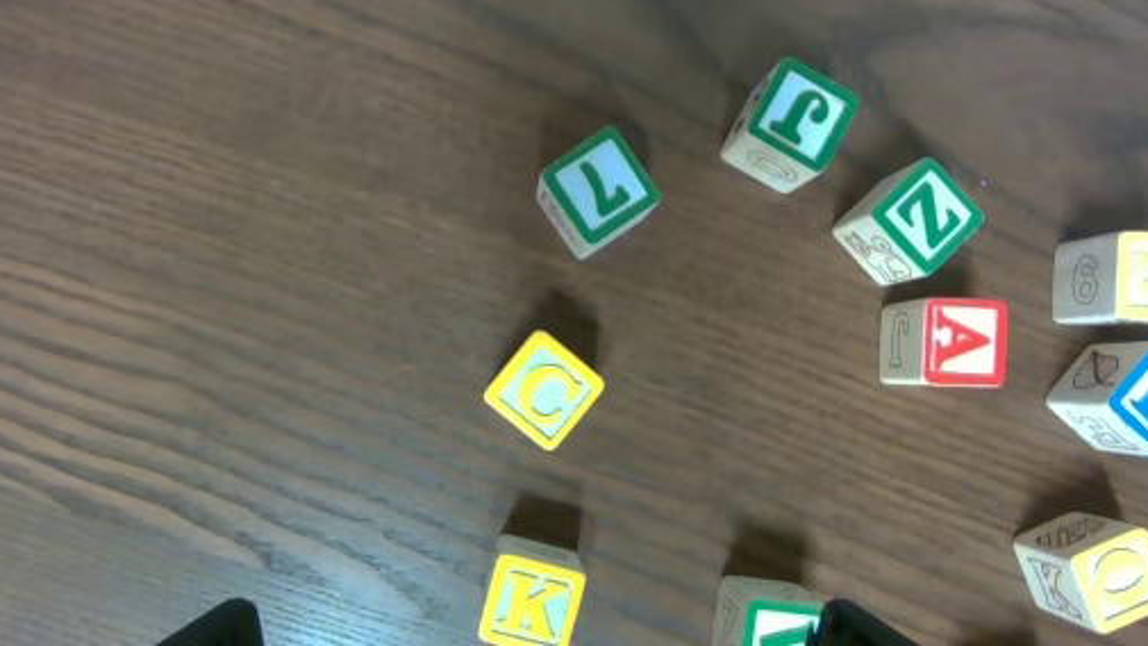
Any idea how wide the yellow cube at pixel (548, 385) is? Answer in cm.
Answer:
2.8 centimeters
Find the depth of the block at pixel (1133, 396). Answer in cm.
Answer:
25.3 centimeters
